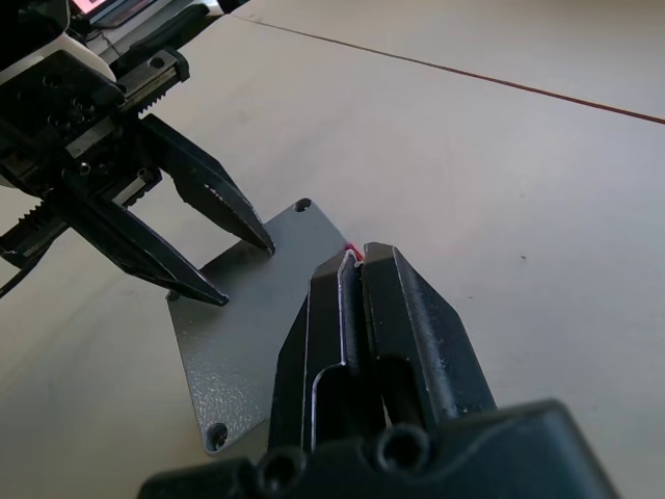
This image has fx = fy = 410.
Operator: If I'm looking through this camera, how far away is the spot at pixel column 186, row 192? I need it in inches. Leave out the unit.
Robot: 6.7
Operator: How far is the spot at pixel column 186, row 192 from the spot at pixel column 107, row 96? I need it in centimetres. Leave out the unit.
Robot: 4.5
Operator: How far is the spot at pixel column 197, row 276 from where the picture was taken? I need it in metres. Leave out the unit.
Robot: 0.143
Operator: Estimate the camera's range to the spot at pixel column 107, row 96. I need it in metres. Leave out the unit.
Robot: 0.140
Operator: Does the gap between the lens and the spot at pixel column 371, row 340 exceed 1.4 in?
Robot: Yes.
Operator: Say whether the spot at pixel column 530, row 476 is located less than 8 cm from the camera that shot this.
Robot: Yes.
